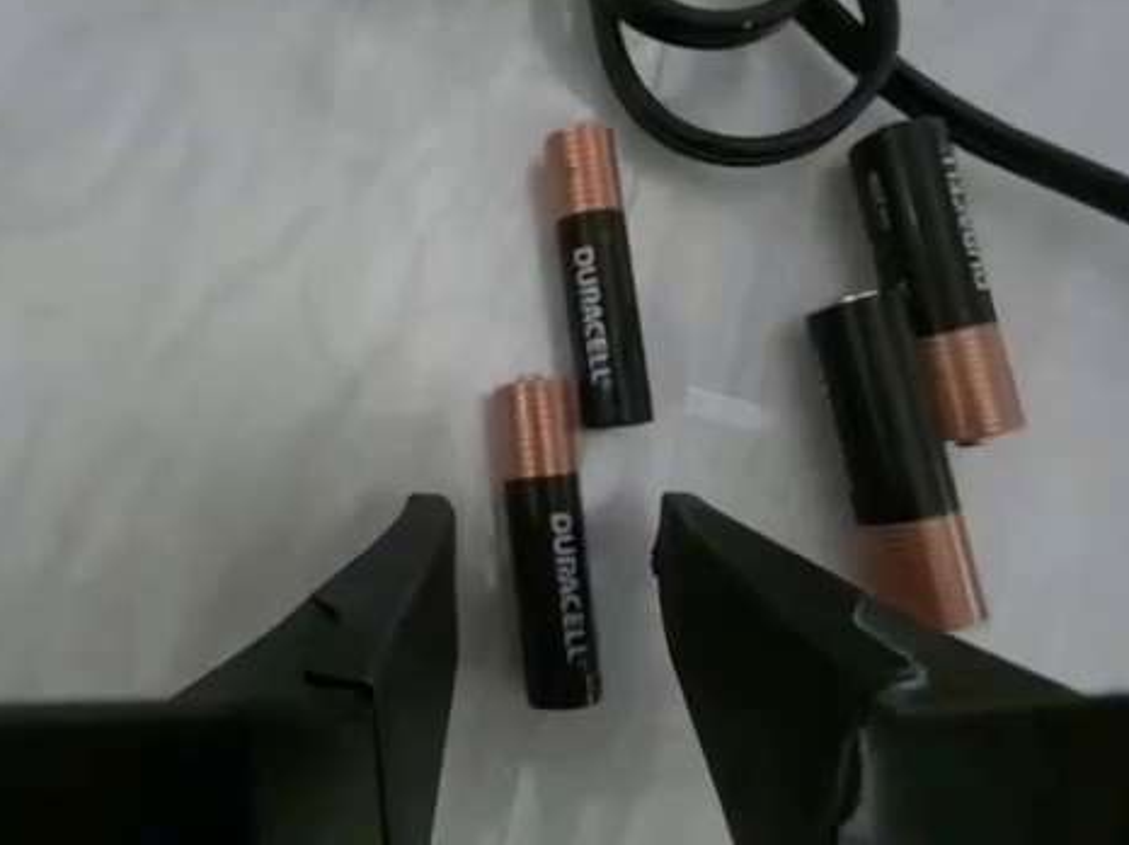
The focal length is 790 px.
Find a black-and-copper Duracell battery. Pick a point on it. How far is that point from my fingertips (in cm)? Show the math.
Where the fingertips would meet: pixel (564, 543), depth ≈ 10.9 cm
Black-and-copper Duracell battery: pixel (902, 158), depth ≈ 11.6 cm
Forward = object depth - fingertip depth = 11.6 - 10.9 = 0.7 cm
Right of the fingertips ≈ 5.1 cm
Down from the fingertips ≈ -5.6 cm
Distance = √(forward² + right² + down²) = √(0.7² + 5.1² + (-5.6)²) = 7.6 cm
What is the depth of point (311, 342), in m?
0.110
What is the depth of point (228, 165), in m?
0.111
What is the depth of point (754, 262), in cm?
12.3
